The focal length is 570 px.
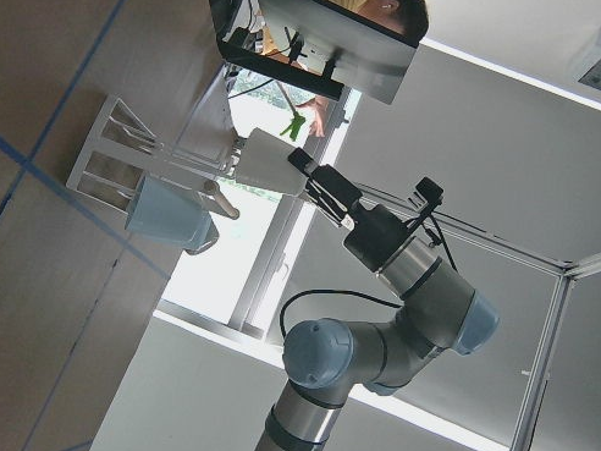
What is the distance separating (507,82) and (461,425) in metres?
1.673

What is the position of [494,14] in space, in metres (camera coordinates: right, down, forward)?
(0.859, -0.939, 2.503)

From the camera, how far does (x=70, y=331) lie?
91.3 centimetres

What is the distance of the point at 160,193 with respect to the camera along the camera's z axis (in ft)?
2.360

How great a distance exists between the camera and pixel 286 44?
1.282 meters

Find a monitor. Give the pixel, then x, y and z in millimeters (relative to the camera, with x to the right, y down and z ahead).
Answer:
(334, 26), at (62, -365, 1039)

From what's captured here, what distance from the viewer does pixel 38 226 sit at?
0.689m

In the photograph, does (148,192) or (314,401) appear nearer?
(314,401)

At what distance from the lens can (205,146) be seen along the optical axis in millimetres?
1233

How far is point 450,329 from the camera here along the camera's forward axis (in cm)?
65.6

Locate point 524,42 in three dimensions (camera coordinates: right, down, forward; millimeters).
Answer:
(1033, -845, 2598)

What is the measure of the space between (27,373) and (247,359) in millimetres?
1692

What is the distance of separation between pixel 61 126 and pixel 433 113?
2.408m

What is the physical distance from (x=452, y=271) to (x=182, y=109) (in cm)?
57.1

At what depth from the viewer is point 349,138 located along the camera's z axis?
111.12 inches

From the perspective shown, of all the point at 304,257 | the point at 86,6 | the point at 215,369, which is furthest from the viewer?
the point at 304,257

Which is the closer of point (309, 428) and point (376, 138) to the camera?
point (309, 428)

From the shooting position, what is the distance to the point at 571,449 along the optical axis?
8.210ft
